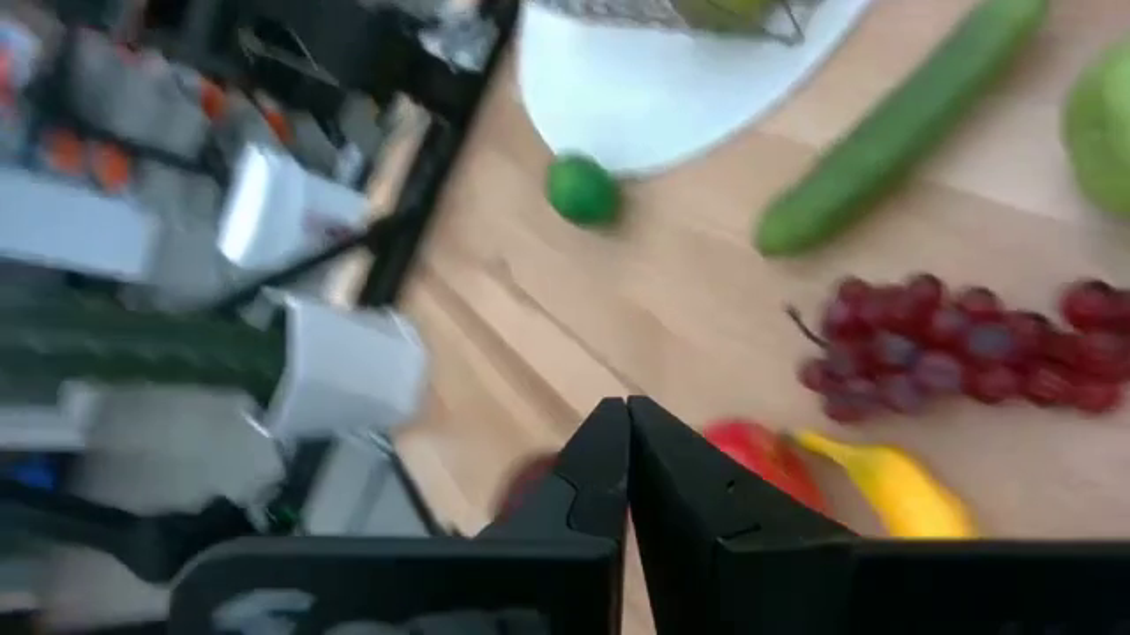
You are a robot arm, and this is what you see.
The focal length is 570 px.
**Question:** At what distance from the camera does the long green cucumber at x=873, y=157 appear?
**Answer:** Roughly 28.1 cm

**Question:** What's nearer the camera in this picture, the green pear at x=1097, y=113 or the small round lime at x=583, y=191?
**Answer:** The green pear

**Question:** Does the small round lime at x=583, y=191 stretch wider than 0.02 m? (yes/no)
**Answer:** Yes

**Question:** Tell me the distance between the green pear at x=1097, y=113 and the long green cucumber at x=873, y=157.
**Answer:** Roughly 8.6 cm

